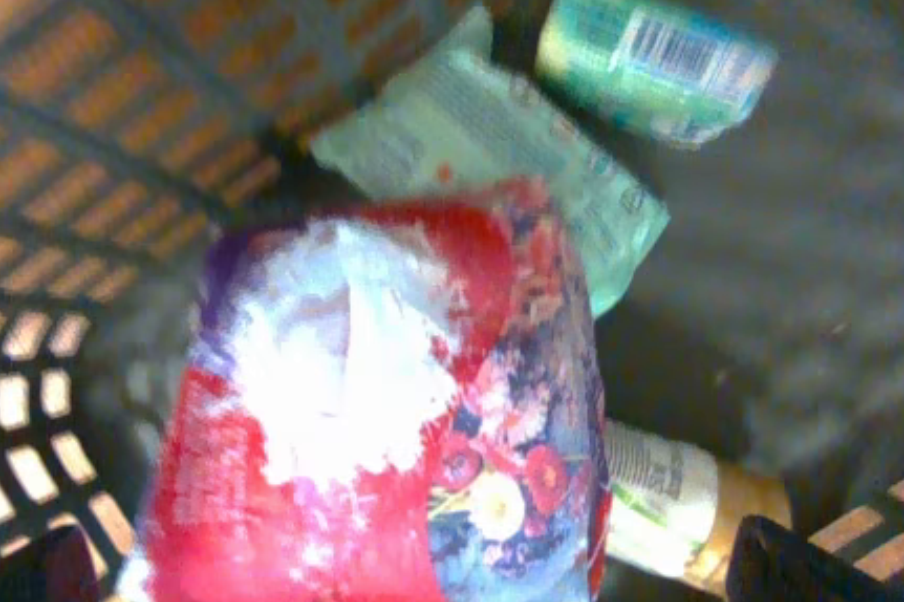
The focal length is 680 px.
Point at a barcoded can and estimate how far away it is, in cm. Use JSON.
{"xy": [657, 53], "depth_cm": 22.5}
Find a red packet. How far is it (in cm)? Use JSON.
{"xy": [376, 422], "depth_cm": 16.9}
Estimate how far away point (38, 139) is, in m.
0.175
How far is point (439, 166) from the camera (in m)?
0.245
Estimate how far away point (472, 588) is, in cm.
16.2
